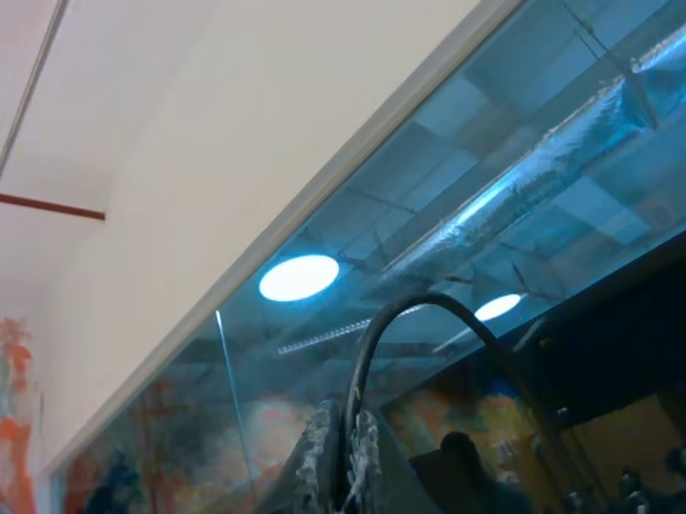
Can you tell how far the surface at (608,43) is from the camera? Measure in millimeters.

2003

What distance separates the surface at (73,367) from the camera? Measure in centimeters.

204.6

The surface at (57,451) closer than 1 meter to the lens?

no

